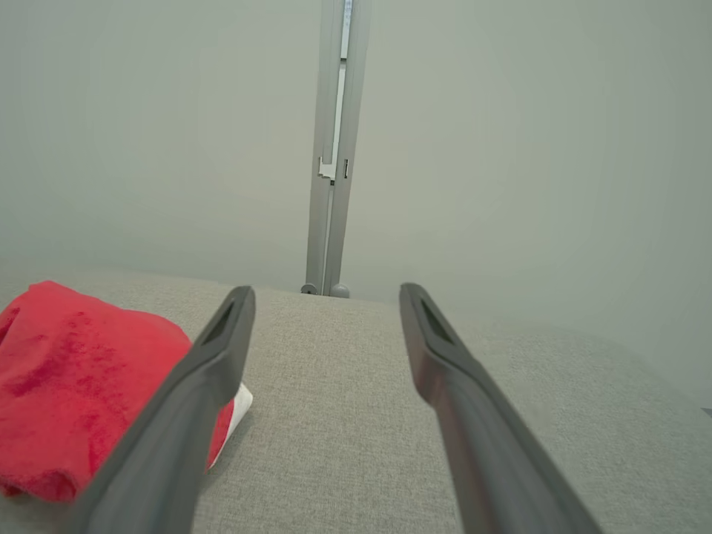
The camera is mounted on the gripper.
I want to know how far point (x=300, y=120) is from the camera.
About 26 inches from the camera.
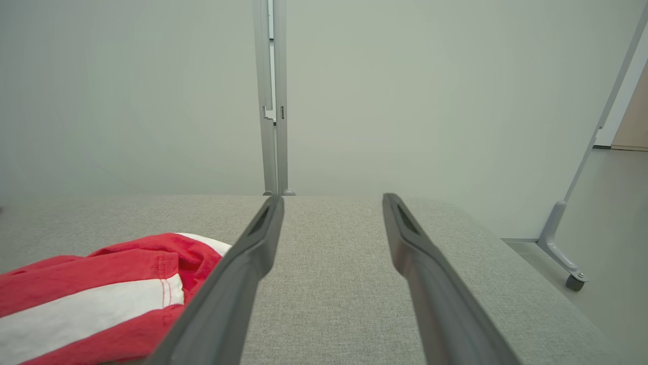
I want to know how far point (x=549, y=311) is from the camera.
About 11 inches from the camera.
